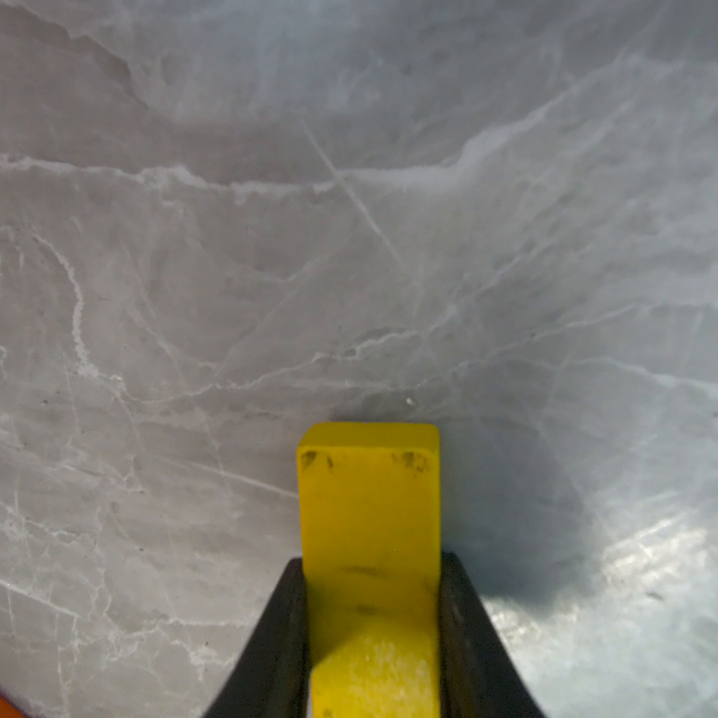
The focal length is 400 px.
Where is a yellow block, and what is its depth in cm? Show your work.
Pixel: (367, 467)
Endpoints: (304, 571), (439, 569)
Span in the image = sqrt((439 - 304)^2 + (571 - 569)^2) = 135 px
Physical span: about 2.9 cm
Depth = focal length * physical span / span in the image = 400 * 2.9 / 135 = 8.6 cm
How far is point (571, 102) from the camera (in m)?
0.076
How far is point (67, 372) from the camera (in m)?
0.121
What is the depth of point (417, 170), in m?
0.085
